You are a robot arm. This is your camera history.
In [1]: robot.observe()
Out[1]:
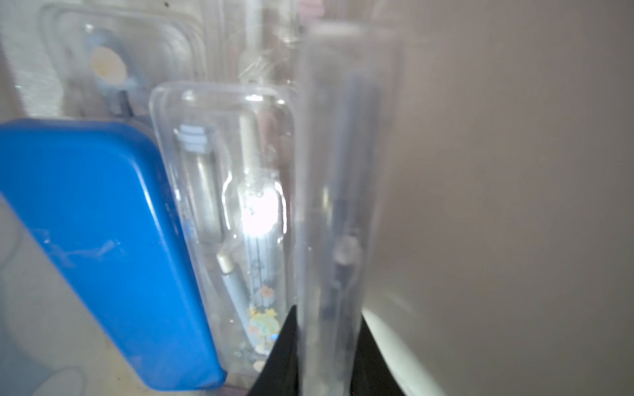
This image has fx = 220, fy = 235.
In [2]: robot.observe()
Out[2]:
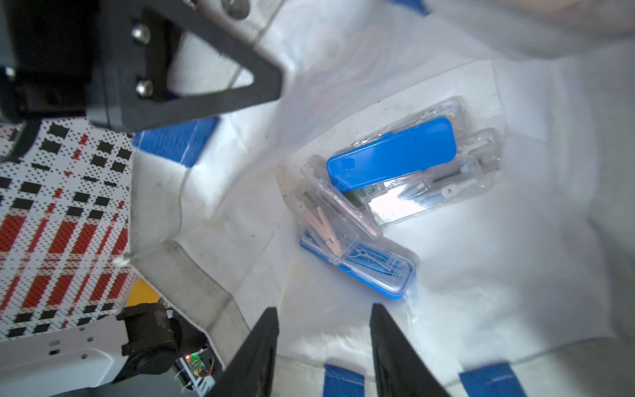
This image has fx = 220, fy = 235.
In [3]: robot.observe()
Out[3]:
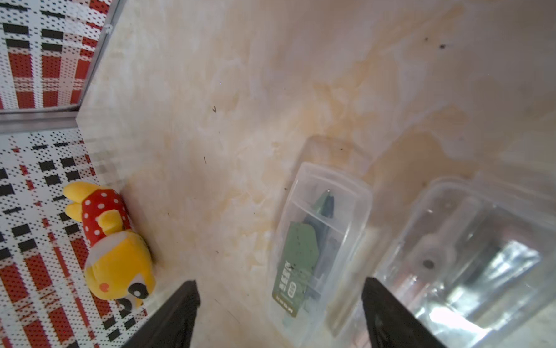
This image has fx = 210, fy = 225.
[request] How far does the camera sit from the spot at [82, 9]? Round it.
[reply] 11 inches
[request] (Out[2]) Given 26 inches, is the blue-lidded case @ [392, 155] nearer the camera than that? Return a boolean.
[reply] true
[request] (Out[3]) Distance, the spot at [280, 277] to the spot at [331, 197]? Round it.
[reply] 3 inches
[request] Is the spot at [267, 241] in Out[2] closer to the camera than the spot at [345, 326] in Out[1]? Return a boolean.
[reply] false
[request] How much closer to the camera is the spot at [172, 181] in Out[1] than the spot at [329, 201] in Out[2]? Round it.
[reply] 9 inches
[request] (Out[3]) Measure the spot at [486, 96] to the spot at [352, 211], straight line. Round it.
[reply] 3 inches
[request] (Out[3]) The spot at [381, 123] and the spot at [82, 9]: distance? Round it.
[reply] 16 inches
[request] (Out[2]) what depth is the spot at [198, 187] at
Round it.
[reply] 6 inches
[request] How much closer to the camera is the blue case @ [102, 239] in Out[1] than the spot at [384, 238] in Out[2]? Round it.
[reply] 9 inches
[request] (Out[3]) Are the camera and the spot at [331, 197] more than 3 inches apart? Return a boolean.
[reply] true
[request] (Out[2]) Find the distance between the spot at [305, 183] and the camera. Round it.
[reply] 13 inches
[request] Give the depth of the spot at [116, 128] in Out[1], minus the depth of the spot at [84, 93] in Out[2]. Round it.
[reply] -1 inch
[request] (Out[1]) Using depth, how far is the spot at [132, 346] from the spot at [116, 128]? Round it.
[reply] 4 inches
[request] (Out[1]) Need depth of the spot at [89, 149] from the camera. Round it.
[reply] 3 inches
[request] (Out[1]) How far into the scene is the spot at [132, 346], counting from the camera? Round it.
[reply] 5 inches
